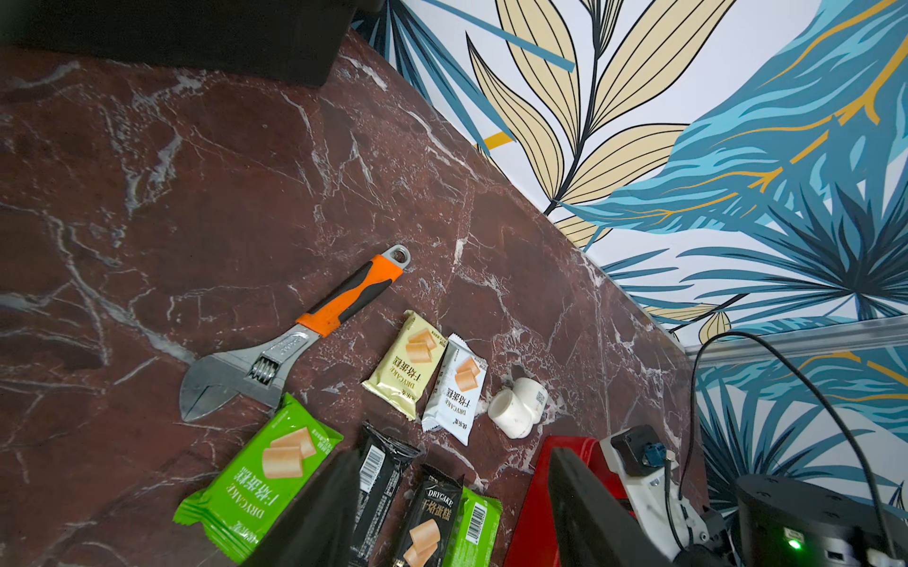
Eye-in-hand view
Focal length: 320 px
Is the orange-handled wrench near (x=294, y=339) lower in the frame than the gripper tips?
No
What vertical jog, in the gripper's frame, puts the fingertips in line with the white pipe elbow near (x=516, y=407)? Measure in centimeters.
Down: 16.0 centimeters
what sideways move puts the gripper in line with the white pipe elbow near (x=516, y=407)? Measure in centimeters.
Right: 6.4 centimeters
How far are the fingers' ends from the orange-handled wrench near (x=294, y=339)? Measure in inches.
7.2 inches
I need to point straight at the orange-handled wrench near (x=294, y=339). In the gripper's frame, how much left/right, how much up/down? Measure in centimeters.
Left: 11.7 centimeters / down: 5.4 centimeters
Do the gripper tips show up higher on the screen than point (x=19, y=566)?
Yes
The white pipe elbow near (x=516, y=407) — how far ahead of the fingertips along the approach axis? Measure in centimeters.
16.8 centimeters
